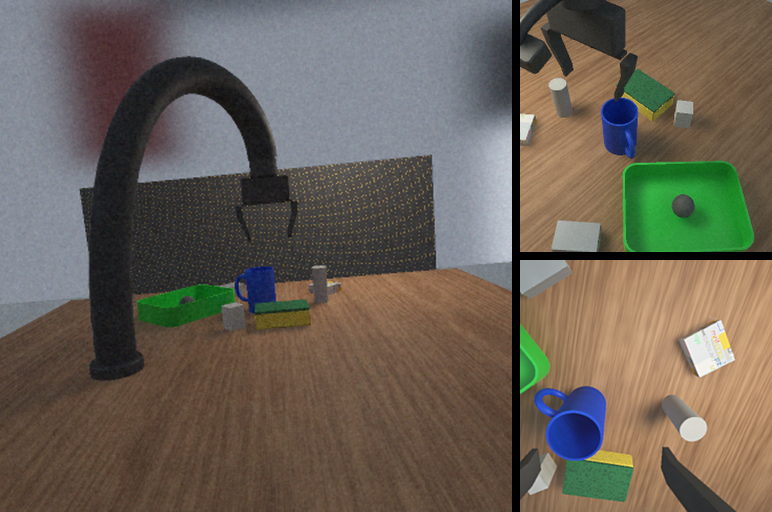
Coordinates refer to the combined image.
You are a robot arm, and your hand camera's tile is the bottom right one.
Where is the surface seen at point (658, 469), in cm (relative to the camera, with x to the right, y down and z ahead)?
(2.1, 16.2, 35.2)

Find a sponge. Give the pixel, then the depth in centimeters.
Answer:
[599,476], 28.9 centimeters

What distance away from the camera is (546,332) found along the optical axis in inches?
9.63

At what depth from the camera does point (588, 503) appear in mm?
348

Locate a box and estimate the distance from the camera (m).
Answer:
(707, 348), 0.276 m

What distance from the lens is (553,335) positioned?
0.814 feet

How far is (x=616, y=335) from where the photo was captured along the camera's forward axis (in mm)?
267

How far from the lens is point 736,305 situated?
0.290m

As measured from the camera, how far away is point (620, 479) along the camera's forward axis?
0.298 meters

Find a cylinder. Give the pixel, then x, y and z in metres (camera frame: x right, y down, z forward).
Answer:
(683, 418), at (0.046, 0.041, 0.235)

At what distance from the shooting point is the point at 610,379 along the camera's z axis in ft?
0.933

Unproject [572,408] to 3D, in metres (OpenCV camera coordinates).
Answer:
(-0.086, 0.026, 0.192)

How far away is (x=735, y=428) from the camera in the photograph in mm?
354

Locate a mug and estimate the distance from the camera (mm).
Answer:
(574, 428), 263 mm

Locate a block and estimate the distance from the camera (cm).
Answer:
[544, 474], 26.9 cm
